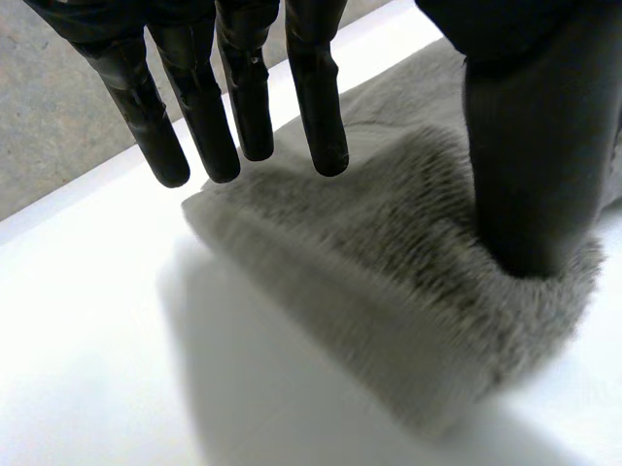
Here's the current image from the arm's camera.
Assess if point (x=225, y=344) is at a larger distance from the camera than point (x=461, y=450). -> yes
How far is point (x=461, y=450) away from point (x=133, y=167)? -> 467 mm
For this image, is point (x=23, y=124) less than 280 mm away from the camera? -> no
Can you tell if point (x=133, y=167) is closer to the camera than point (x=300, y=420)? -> no
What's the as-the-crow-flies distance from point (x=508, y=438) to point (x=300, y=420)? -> 84 mm
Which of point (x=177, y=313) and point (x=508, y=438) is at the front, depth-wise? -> point (x=508, y=438)
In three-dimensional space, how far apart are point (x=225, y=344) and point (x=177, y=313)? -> 50 mm
